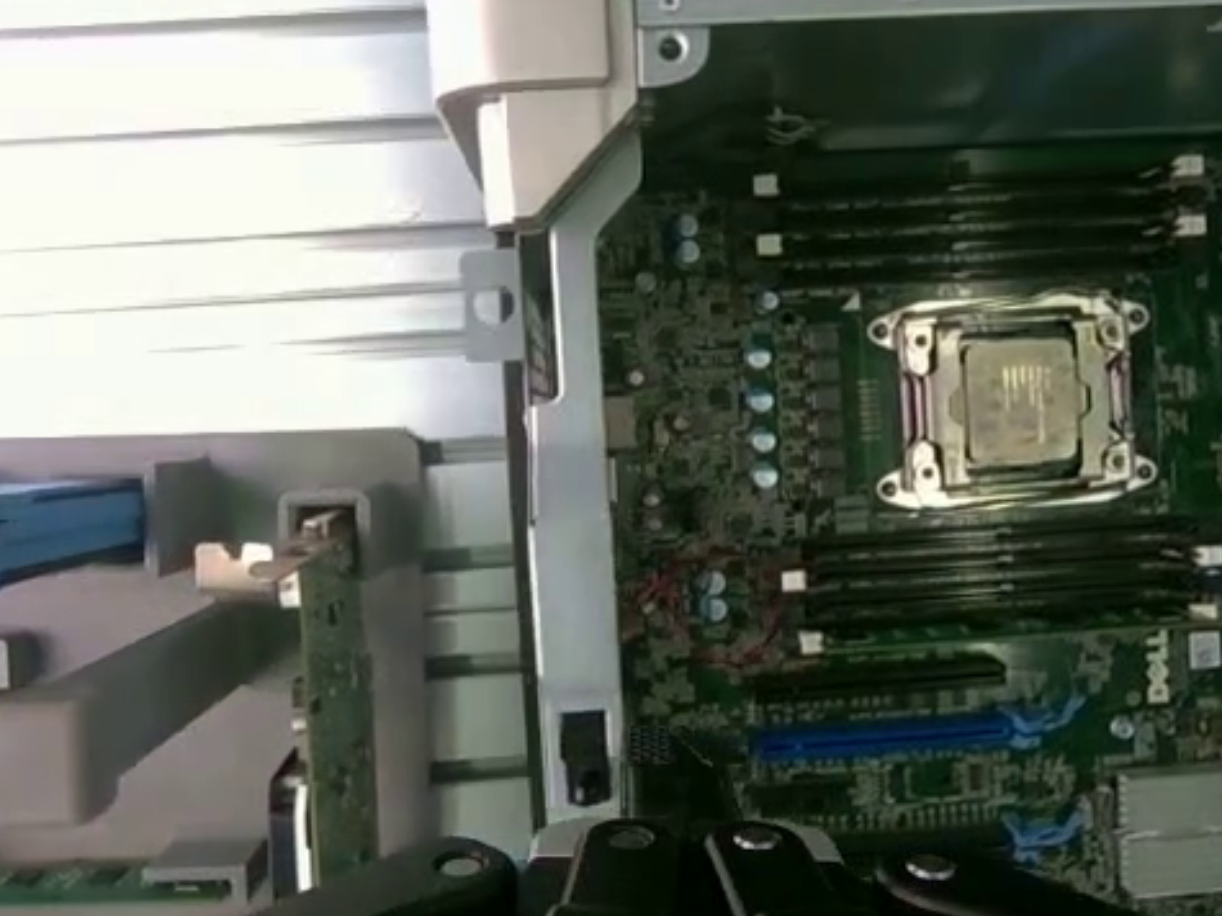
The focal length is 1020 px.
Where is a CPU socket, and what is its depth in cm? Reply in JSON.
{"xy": [1017, 384], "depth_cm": 35.5}
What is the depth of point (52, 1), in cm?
36.8
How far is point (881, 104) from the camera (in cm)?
30.6
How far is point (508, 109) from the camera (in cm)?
20.8
